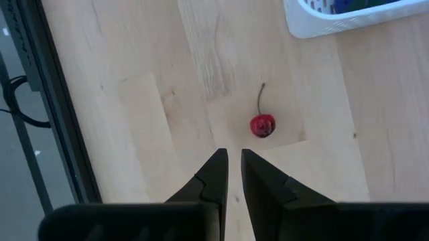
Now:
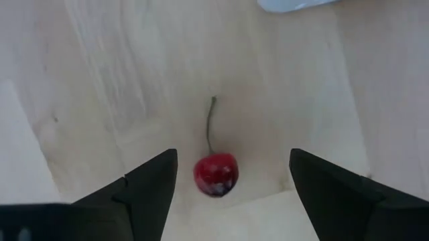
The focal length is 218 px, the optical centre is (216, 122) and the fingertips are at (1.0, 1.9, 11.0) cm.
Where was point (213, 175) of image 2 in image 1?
[261, 125]
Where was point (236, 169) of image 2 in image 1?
[274, 122]
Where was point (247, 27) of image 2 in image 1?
[284, 45]
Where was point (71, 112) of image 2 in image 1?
[182, 89]
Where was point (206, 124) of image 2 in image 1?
[258, 98]
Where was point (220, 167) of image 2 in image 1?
[265, 121]
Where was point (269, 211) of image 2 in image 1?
[292, 152]
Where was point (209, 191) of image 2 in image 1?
[258, 133]
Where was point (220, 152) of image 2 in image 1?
[264, 115]
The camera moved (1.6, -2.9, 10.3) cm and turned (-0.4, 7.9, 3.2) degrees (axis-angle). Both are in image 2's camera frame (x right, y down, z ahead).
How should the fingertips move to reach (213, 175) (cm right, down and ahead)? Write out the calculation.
Same point in image 1: (261, 125)
Lens distortion: small
Corrected for the turn = (261, 125) rotated by (0.4, -7.9, -3.2) degrees = (230, 122)
Shift in y = 122 - 175 = -53 px
Pixels from centre = 122 - 122 = 0 px
Depth = (focal length × move down - pixels from centre × move ahead) / shift = (218 × (-2.9) - 0 × 10.3) / (-53) = (-632.2 - 0) / (-53) = -632.2 / (-53) = 11.9 cm
Right of the camera = (x - centre x) × depth / focal length = (213 - 216) × 11.9 / 218 = -0.2 cm
Down from the camera = (y - centre y) × depth / focal length = (175 - 122) × 11.9 / 218 = 2.9 cm
From the fingertips = (right, down, depth) - fingertips = (-0.2, 2.9, 11.9) - (1.0, 1.9, 11.0) = (-1.2, 1.0, 0.9) cm
Would the fingertips close on that exact spot? maybe
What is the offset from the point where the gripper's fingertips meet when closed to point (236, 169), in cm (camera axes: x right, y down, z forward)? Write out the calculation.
Same point in image 1: (274, 122)
Lens distortion: small
Corrected for the turn = (274, 122) rotated by (0.4, -7.9, -3.2) degrees = (243, 118)
Shift in y = 118 - 169 = -51 px
Pixels from centre = 118 - 122 = -4 px
Depth = (focal length × move down - pixels from centre × move ahead) / shift = (218 × (-2.9) - (-4) × 10.3) / (-51) = (-632.2 - (-41.2)) / (-51) = -591 / (-51) = 11.6 cm
Right of the camera = (x - centre x) × depth / focal length = (236 - 216) × 11.6 / 218 = 1.1 cm
Down from the camera = (y - centre y) × depth / focal length = (169 - 122) × 11.6 / 218 = 2.5 cm
From the fingertips = (right, down, depth) - fingertips = (1.1, 2.5, 11.6) - (1.0, 1.9, 11.0) = (0.1, 0.6, 0.6) cm
Would the fingertips close on that exact spot? yes
